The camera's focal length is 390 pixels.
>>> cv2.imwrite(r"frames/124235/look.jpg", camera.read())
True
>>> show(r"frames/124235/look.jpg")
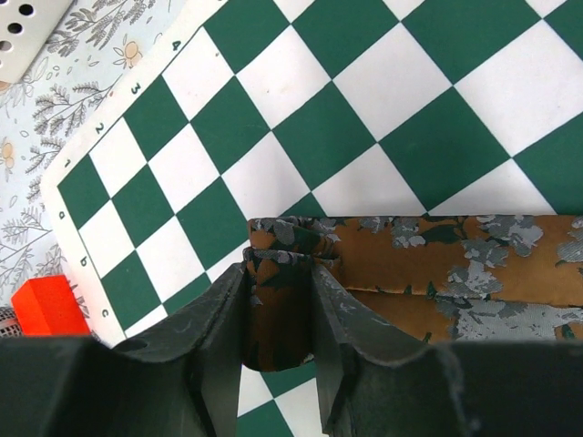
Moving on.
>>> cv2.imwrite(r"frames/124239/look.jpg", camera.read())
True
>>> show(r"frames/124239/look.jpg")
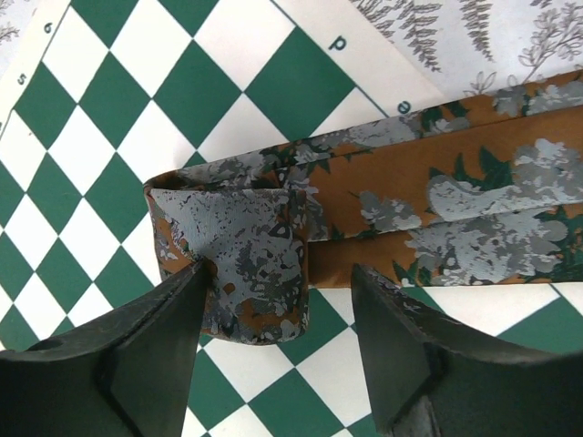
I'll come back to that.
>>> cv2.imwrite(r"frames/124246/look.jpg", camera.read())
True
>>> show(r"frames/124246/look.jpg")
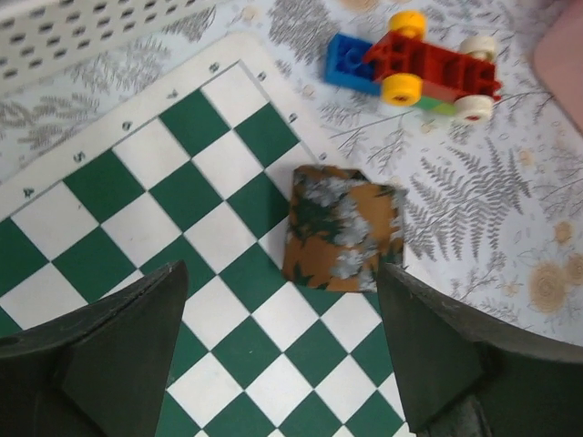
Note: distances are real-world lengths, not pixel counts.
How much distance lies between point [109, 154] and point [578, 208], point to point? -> about 41.9 centimetres
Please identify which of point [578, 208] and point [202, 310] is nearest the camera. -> point [202, 310]
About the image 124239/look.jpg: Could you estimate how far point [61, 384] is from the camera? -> about 5.2 centimetres
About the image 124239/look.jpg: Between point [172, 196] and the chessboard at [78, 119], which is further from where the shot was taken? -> the chessboard at [78, 119]
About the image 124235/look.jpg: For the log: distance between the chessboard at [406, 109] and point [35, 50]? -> about 25.6 centimetres
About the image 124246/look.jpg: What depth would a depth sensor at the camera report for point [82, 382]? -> about 7.4 centimetres
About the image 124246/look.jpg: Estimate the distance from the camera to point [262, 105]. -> about 29.1 centimetres
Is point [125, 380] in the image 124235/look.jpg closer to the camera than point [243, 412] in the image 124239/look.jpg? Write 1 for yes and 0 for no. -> 1
